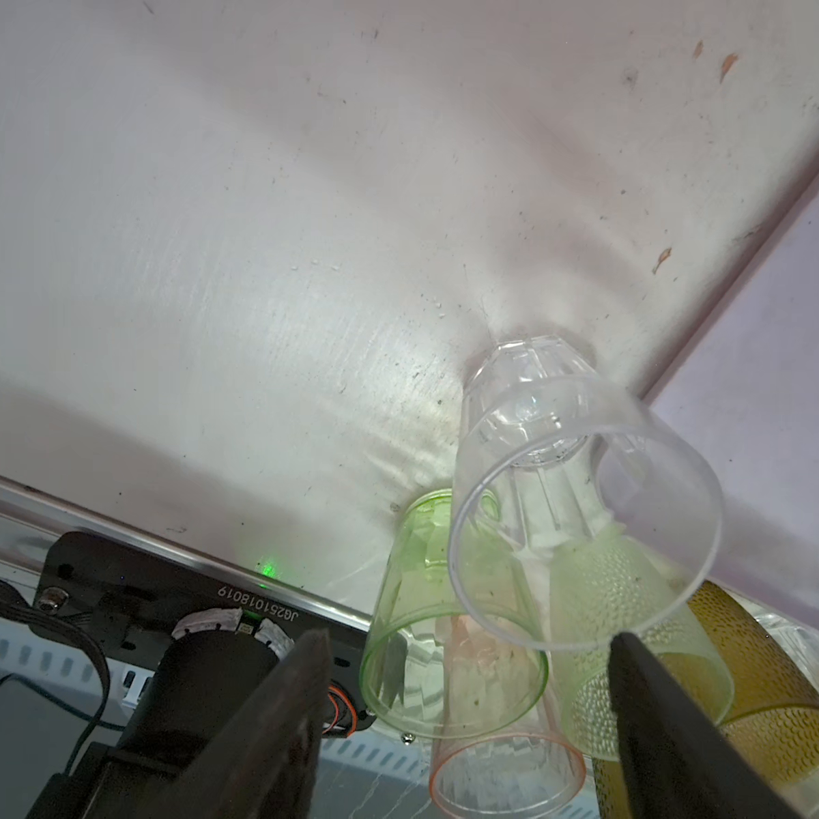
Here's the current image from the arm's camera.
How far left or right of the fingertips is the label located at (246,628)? left: 11.8 centimetres
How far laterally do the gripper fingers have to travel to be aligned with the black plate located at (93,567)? left: 18.3 centimetres
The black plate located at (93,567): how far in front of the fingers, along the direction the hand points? 10.9 centimetres
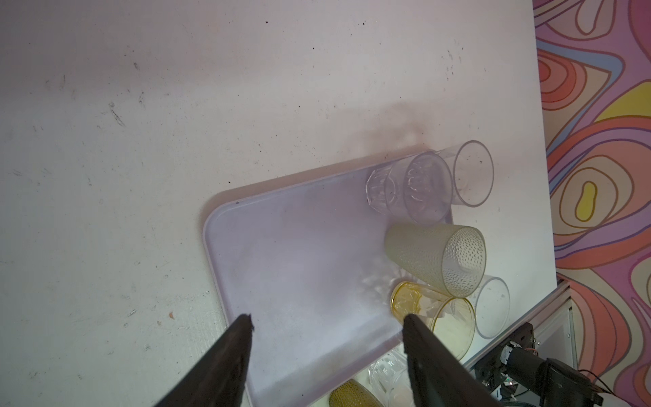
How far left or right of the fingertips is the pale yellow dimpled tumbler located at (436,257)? right: 12.8 centimetres
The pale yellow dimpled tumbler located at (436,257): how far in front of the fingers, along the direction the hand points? 14.4 centimetres
